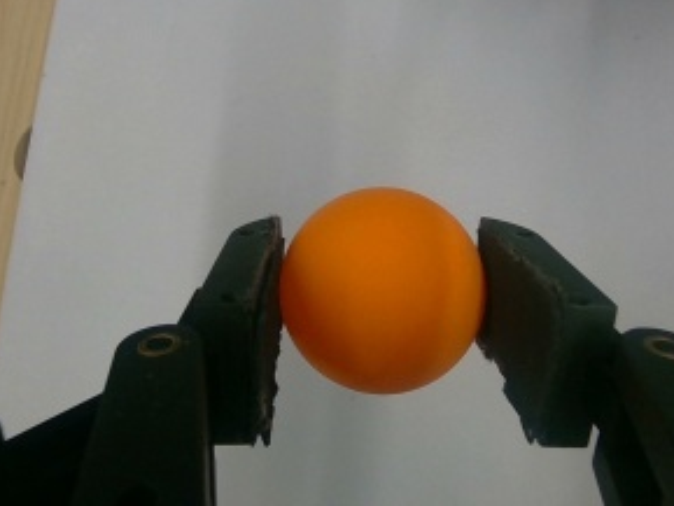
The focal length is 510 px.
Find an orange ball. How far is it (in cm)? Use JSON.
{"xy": [381, 271], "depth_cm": 7.6}
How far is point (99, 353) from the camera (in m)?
0.310
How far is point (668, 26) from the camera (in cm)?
25.1
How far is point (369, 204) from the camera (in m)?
0.085
